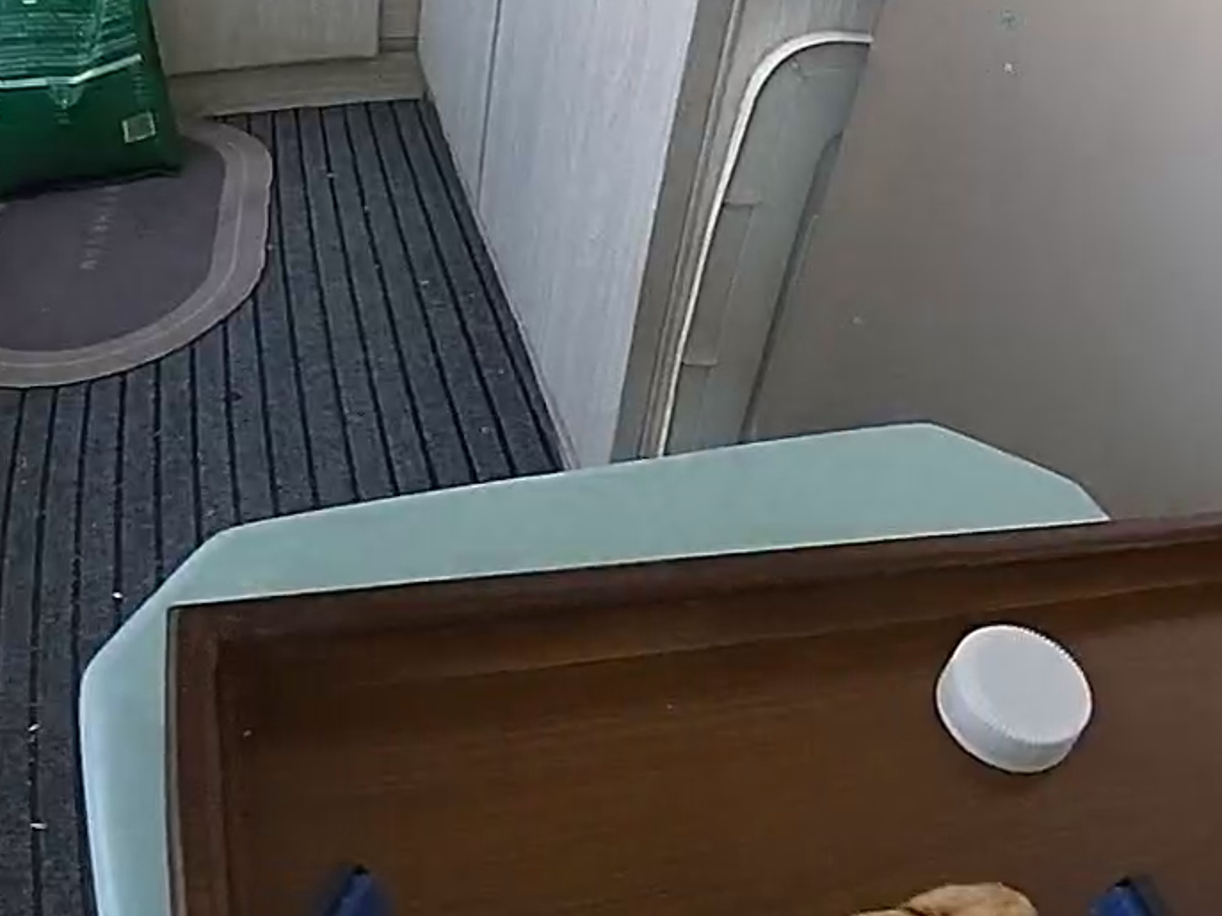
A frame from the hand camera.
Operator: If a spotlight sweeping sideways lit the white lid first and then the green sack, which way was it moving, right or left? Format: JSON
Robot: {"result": "left"}
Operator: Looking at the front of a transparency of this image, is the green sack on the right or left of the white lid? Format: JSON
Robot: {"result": "left"}
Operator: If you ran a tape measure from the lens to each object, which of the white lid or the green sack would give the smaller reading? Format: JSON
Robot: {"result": "the white lid"}
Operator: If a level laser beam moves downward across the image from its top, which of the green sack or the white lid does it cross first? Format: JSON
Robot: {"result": "the green sack"}
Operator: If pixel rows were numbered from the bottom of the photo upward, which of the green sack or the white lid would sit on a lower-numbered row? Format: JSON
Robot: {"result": "the white lid"}
